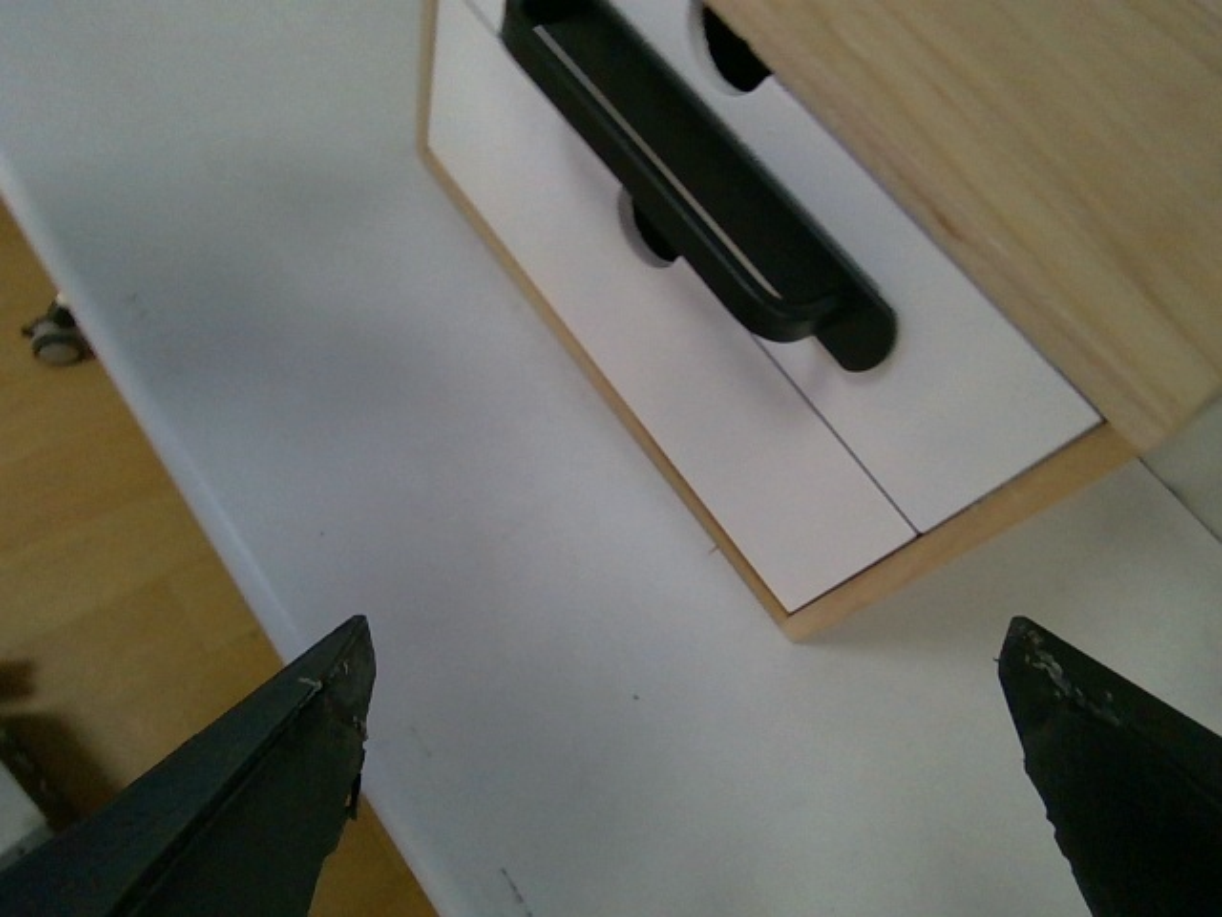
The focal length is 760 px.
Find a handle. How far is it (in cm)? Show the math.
Location: (697, 186)
Edges: (650, 223), (736, 142)
Span in the image = sqrt((736 - 650)^2 + (223 - 142)^2) = 118 px
Real span ≈ 4.0 cm
Distance from the camera = focal length * real span / span in the image = 760 * 4.0 / 118 = 25.8 cm
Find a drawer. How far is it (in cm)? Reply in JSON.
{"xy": [795, 501], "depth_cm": 31.2}
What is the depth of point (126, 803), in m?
0.067
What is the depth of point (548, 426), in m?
0.386
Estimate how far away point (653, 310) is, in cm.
33.0
